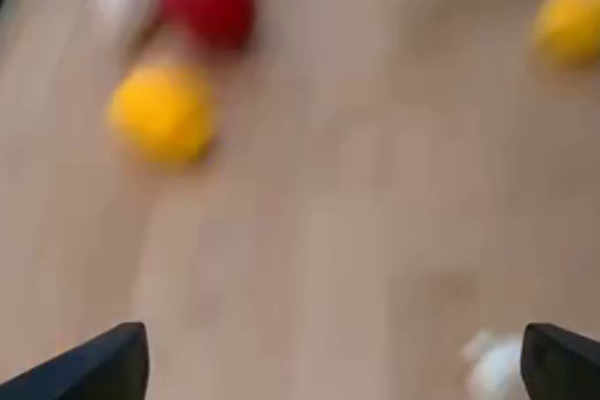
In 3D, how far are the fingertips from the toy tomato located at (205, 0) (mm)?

roughly 313mm

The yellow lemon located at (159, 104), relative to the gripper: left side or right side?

Left!

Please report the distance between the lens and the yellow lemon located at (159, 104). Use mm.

329mm or so.

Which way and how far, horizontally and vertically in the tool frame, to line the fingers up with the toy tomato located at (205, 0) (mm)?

You'd move 62mm to the left and 86mm up.

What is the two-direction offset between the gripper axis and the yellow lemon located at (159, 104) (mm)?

Move 84mm to the left and 27mm up.

